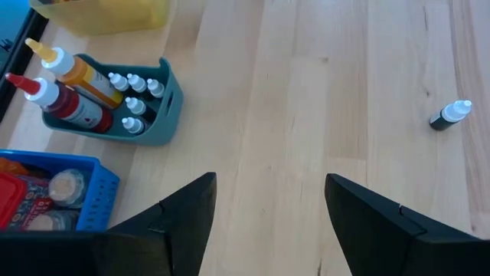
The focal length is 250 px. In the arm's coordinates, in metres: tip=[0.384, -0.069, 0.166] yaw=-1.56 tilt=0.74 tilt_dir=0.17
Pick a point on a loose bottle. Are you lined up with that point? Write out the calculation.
Loose bottle: at (449, 115)
Where the gripper would land if lowered vertically: (280, 216)
Error right in the picture ≈ 0.170 m
Error up in the picture ≈ 0.088 m
Picture right, in the arm's axes = (cos(yaw), sin(yaw)) = (cos(-1.56), sin(-1.56)) = (0.011, -1.000)
Picture up, in the arm's axes = (-sin(yaw), cos(yaw)) = (1.000, 0.011)
Move = error right × picture right + error up × picture up = 0.170 × (0.011, -1.000) + 0.088 × (1.000, 0.011) = (0.090, -0.169) m
New position = tip + move = (0.384, -0.069) + (0.090, -0.169) = (0.474, -0.238) m
Length of the move = √(0.090² + (-0.169)²) = 0.191 m
Lined up (within 0.02 m)? 0.191 ≥ 0.02, so no
